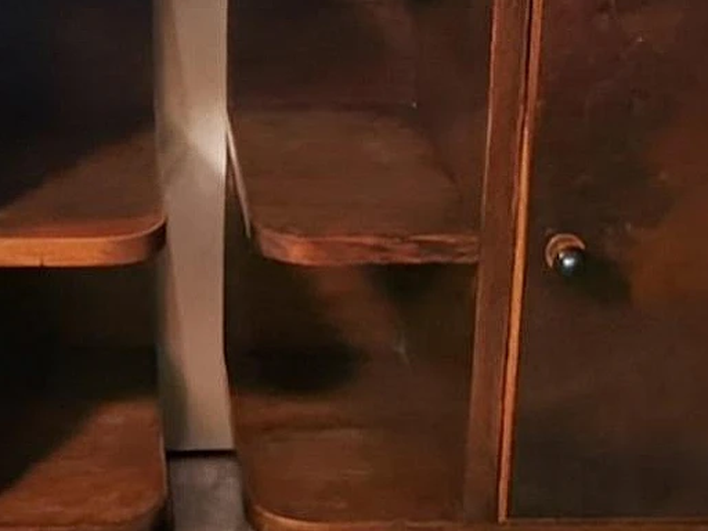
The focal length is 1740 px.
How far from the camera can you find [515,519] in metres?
1.50

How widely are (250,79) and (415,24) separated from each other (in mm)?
170

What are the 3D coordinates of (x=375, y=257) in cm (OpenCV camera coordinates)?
(2, -1, 142)

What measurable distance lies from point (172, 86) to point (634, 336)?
55cm

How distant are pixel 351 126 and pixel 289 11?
132 millimetres

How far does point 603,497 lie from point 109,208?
0.48 metres

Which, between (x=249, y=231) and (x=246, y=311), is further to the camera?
(x=246, y=311)

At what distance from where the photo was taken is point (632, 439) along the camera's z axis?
4.86ft

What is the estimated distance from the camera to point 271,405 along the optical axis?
170 centimetres

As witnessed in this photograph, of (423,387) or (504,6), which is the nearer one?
(504,6)

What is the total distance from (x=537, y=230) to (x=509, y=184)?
0.15ft

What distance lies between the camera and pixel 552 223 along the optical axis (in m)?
1.41

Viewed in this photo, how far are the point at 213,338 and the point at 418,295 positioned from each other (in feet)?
0.85

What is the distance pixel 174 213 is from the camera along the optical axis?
5.89 feet

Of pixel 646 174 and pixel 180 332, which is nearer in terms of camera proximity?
pixel 646 174

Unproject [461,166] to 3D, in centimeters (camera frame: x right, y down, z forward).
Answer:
(9, -8, 149)

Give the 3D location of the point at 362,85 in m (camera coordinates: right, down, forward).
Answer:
(0.01, -0.18, 1.74)

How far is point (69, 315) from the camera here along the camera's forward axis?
1.78 m

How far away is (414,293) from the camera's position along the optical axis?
173 centimetres

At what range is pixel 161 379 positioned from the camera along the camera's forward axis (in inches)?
72.6

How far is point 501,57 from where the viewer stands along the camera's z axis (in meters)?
1.35
